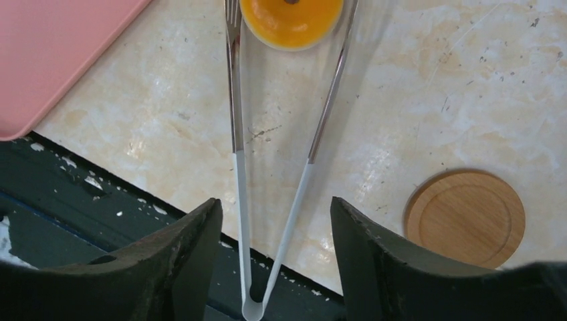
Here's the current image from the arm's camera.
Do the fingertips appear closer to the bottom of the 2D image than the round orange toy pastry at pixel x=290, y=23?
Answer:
Yes
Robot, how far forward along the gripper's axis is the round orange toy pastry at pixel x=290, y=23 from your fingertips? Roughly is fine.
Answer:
Around 4 inches
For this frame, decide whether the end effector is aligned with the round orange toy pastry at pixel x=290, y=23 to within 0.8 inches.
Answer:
No
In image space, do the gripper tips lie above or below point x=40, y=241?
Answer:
Above
